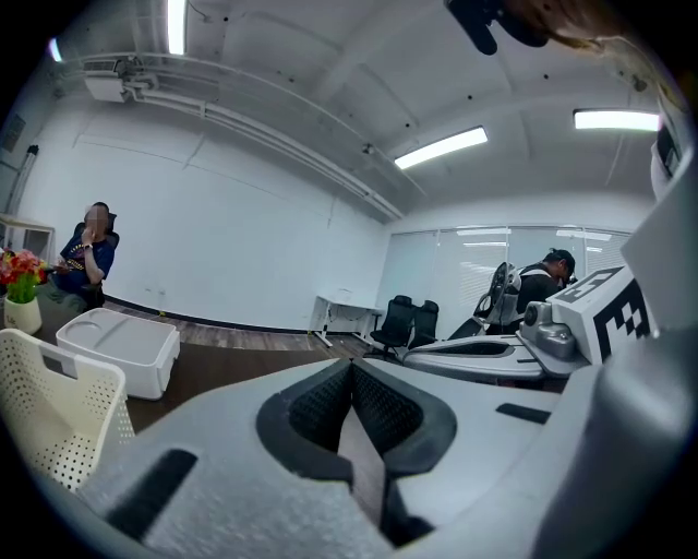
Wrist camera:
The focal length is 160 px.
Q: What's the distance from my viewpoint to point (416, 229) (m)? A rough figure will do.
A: 2.88 m
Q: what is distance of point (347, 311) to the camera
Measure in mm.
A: 3140 mm
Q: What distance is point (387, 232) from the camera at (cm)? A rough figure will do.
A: 347 cm
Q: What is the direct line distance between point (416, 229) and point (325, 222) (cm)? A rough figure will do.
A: 168 cm
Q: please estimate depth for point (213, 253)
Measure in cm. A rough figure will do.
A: 186 cm
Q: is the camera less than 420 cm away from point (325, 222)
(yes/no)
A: yes
